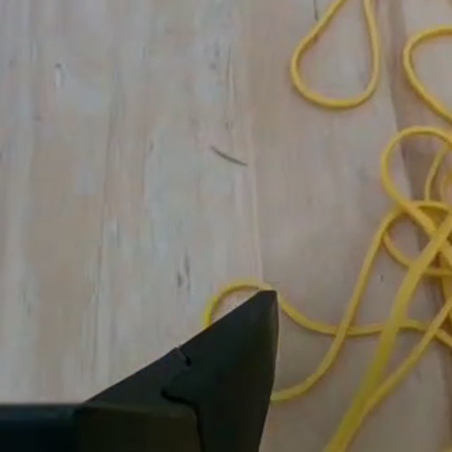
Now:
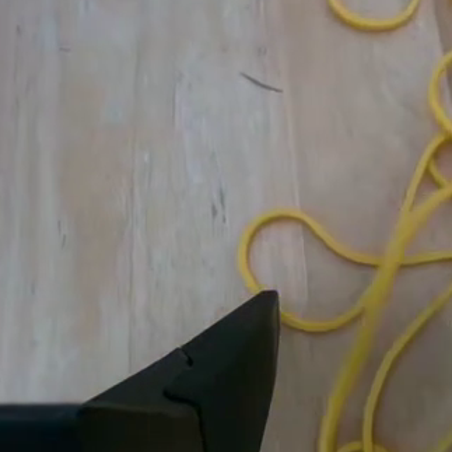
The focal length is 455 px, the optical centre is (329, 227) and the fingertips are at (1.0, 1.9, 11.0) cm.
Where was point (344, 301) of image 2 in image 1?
[306, 370]
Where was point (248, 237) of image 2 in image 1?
[212, 306]
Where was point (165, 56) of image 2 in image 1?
[137, 128]
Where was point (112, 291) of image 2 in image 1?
[75, 360]
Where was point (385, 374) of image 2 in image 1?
[350, 437]
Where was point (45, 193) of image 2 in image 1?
[12, 262]
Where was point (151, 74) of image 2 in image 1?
[123, 146]
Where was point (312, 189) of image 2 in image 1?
[274, 260]
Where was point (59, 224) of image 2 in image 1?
[24, 294]
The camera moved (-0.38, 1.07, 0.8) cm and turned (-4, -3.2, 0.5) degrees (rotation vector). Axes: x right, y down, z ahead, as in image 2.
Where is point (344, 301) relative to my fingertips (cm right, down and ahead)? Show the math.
Same point in image 1: (306, 370)
Lens distortion: small
Without the rotation = (306, 370) rotated by (4, 3.2, -0.5) degrees = (333, 336)
Parallax in y = 336 − 301 = 35 px
Pixels from centre = 336 − 227 = 109 px
Depth = (focal length × move down − pixels from centre × move ahead) ÷ parallax = (455 × 1.07 − 109 × 0.8) ÷ 35 = (486.85 − 87.2) ÷ 35 = 399.65 ÷ 35 = 11.4 cm
Right of the camera = (x − centre x) × depth ÷ focal length = (344 − 329) × 11.4 ÷ 455 = 0.4 cm
Down from the camera = (y − centre y) × depth ÷ focal length = (301 − 227) × 11.4 ÷ 455 = 1.9 cm
From the fingertips = (right, down, depth) − fingertips = (0.4, 1.9, 11.4) − (1.0, 1.9, 11.0) = (-0.6, 0.0, 0.4) cm
Between the fingers? yes
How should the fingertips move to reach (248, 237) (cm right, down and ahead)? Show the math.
Same point in image 1: (212, 306)
Lens distortion: small
Without the rotation = (212, 306) rotated by (4, 3.2, -0.5) degrees = (240, 274)
Parallax in y = 274 − 237 = 37 px
Pixels from centre = 274 − 227 = 47 px
Depth = (focal length × move down − pixels from centre × move ahead) ÷ parallax = (455 × 1.07 − 47 × 0.8) ÷ 37 = (486.85 − 37.6) ÷ 37 = 449.25 ÷ 37 = 12.1 cm
Right of the camera = (x − centre x) × depth ÷ focal length = (248 − 329) × 12.1 ÷ 455 = -2.2 cm
Down from the camera = (y − centre y) × depth ÷ focal length = (237 − 227) × 12.1 ÷ 455 = 0.3 cm
From the fingertips = (right, down, depth) − fingertips = (-2.2, 0.3, 12.1) − (1.0, 1.9, 11.0) = (-3.2, -1.6, 1.1) cm
Between the fingers? no
